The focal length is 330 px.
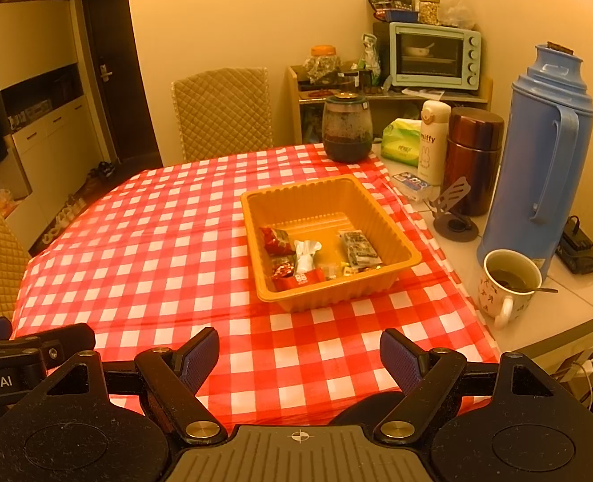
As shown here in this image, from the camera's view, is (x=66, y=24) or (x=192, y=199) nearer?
(x=192, y=199)

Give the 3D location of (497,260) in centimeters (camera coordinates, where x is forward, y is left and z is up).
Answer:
(40.3, -28.0, -2.5)

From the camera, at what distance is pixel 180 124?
134.3 centimetres

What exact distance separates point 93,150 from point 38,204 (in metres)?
1.036

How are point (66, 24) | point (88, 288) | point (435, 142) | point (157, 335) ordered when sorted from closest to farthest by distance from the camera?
point (157, 335) → point (88, 288) → point (435, 142) → point (66, 24)

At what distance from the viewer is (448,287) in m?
0.440

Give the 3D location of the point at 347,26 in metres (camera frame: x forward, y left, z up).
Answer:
(1.355, -0.242, 1.043)

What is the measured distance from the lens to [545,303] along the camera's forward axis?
393 mm

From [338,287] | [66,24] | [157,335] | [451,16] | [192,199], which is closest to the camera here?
[338,287]

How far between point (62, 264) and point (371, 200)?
0.621 meters

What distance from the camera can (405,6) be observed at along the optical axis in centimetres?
123.8

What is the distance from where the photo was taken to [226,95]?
133.0 cm

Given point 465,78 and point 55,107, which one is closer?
point 465,78

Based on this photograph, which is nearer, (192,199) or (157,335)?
(157,335)

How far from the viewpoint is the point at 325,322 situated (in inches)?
16.48

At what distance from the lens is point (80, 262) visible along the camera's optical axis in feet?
1.874

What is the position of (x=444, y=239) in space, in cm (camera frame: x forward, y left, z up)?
(53.9, -25.7, 0.4)

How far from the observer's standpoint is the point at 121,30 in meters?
2.395

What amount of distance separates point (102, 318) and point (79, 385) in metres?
0.461

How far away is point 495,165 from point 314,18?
1253 millimetres

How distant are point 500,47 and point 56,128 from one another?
3100 mm

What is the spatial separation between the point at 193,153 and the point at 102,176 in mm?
1929

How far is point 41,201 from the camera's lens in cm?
199.7
